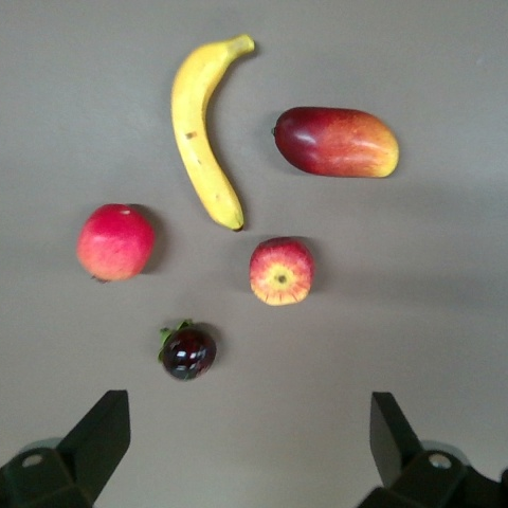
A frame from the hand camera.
<question>In the camera's view, should the gripper head left or right to get from the pink-red round fruit near (115, 243) to the banana?</question>
<answer>right</answer>
<question>If I'm facing the camera, should I look to my left or right of the banana to find the pink-red round fruit near (115, 243)?</question>
<answer>right</answer>
